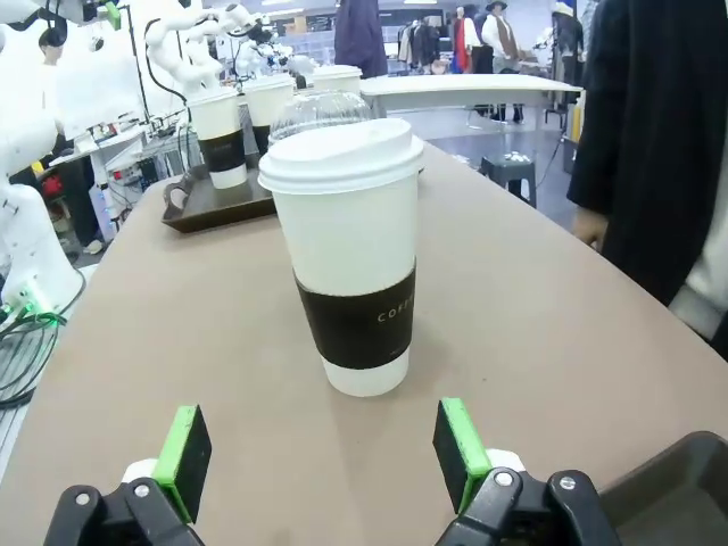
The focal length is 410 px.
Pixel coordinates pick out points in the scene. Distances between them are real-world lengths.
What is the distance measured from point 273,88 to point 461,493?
0.636 m

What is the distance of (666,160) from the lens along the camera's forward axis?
1.131ft

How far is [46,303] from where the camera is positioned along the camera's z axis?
62.6 centimetres

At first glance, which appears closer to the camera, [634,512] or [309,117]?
[634,512]

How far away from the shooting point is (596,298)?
33.3 centimetres

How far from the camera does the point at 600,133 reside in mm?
475

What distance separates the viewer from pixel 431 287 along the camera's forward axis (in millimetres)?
376

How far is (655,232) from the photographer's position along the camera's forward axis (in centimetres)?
38.1

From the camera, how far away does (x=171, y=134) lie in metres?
2.183

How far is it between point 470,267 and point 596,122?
0.307 meters

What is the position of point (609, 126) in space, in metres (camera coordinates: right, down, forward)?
(0.330, -0.210, 0.459)

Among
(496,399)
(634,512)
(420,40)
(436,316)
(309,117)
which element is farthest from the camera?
(420,40)

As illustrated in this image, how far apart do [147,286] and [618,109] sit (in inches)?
24.88

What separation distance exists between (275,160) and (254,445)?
0.572 ft

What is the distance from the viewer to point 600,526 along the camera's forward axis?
2.63 inches

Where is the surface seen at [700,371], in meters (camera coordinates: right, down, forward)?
(0.261, 0.069, 0.239)

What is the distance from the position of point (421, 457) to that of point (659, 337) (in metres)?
0.224

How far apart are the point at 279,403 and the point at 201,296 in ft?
0.590

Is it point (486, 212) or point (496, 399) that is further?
point (486, 212)

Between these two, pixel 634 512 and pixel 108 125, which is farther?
pixel 108 125

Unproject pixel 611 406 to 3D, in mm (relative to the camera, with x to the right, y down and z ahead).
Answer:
(166, 83, 234)

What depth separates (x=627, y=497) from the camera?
16.2 centimetres

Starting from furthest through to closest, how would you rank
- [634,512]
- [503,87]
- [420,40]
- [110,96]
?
1. [420,40]
2. [110,96]
3. [503,87]
4. [634,512]
